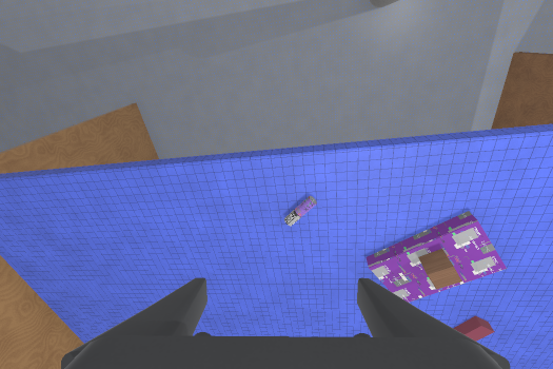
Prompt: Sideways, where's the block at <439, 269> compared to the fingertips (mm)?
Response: 252 mm right.

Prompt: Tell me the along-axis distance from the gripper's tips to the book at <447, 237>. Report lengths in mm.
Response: 296 mm.

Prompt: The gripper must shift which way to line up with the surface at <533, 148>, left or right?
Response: Right.

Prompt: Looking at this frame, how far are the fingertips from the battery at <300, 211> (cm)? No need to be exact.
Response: 32 cm.

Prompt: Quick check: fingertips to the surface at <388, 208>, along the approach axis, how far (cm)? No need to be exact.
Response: 32 cm.

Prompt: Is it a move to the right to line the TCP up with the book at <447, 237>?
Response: Yes.

